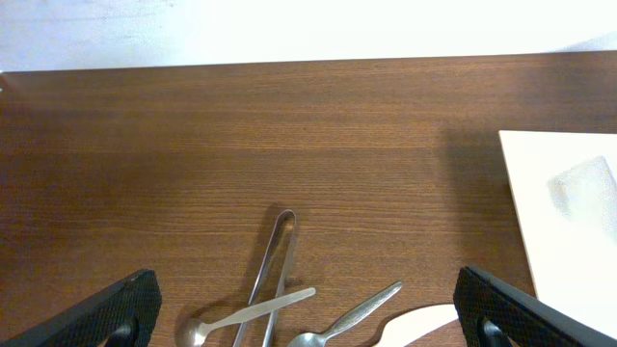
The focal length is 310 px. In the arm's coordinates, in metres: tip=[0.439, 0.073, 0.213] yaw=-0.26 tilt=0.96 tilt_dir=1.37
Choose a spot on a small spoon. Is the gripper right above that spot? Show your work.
Small spoon: at (348, 319)
Where the gripper would land: (326, 325)
Gap right in the picture ≈ 0.021 m
Gap up in the picture ≈ 0.004 m
Picture right, in the arm's axes = (cos(yaw), sin(yaw)) = (cos(-0.26), sin(-0.26)) = (0.966, -0.257)
Picture up, in the arm's axes = (-sin(yaw), cos(yaw)) = (0.257, 0.966)
Move = gap right * picture right + gap up * picture up = 0.021 * (0.966, -0.257) + 0.004 * (0.257, 0.966) = (0.021, -0.002) m
New position = tip + move = (0.439, 0.073) + (0.021, -0.002) = (0.460, 0.071) m
Length of the move = sqrt(0.021^2 + (-0.002)^2) = 0.021 m
Lined up (within 0.02 m)? 0.021 >= 0.02, so no
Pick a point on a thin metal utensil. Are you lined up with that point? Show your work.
Thin metal utensil: at (287, 213)
Where the gripper would land: (326, 325)
Gap right in the picture ≈ -0.040 m
Gap up in the picture ≈ 0.110 m
Picture right, in the arm's axes = (cos(yaw), sin(yaw)) = (cos(-0.26), sin(-0.26)) = (0.966, -0.257)
Picture up, in the arm's axes = (-sin(yaw), cos(yaw)) = (0.257, 0.966)
Move = gap right * picture right + gap up * picture up = -0.040 * (0.966, -0.257) + 0.110 * (0.257, 0.966) = (-0.010, 0.117) m
New position = tip + move = (0.439, 0.073) + (-0.010, 0.117) = (0.429, 0.190) m
Length of the move = sqrt((-0.010)^2 + 0.117^2) = 0.117 m
Lined up (within 0.02 m)? 0.117 >= 0.02, so no
